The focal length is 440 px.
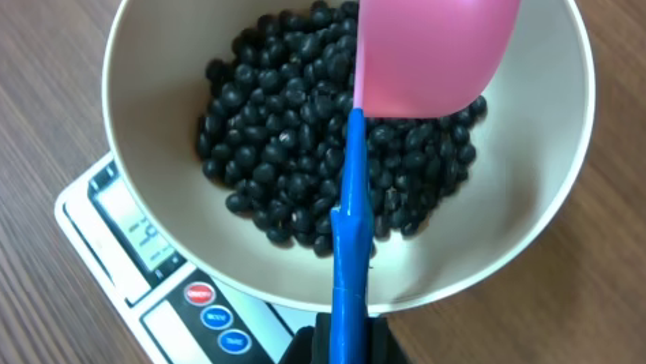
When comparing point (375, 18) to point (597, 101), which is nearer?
point (375, 18)

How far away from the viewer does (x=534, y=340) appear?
0.718ft

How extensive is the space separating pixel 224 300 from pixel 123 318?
62 millimetres

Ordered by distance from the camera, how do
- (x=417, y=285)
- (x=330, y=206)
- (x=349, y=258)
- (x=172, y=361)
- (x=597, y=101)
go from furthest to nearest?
(x=597, y=101), (x=172, y=361), (x=330, y=206), (x=417, y=285), (x=349, y=258)

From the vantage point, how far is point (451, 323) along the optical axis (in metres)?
0.224

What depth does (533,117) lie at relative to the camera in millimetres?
171

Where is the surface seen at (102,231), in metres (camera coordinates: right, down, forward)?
(-0.111, 0.025, 0.230)

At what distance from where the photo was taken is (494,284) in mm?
227

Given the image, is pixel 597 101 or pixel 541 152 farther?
pixel 597 101

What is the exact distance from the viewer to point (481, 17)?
104 millimetres

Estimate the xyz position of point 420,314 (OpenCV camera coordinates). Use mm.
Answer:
(51, 69, 226)

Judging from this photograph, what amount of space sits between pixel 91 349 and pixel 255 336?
92mm

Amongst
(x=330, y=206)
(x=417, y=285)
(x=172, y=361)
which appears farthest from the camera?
(x=172, y=361)

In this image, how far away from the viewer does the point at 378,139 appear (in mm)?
190

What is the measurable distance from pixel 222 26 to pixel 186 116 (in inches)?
1.75

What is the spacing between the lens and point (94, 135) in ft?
0.859

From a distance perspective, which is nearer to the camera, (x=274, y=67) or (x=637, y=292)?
(x=274, y=67)

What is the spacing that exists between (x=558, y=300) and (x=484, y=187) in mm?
88

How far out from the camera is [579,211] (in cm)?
23.3

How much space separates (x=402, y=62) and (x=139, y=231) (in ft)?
0.559

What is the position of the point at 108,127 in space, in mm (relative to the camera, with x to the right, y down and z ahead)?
(-70, -18, 148)

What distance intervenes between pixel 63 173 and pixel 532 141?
0.245 meters

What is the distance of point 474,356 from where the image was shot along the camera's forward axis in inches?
8.62
